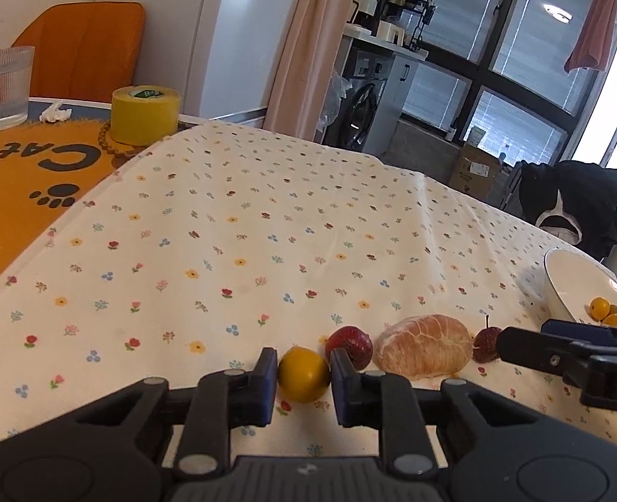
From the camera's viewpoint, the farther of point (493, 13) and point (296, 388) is point (493, 13).
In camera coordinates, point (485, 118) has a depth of 2.422 m.
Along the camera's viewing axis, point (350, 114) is 1.697 m out.
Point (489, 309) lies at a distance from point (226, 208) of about 0.231 m.
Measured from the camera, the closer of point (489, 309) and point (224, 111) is point (489, 309).
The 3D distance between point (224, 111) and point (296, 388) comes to 0.944 m.
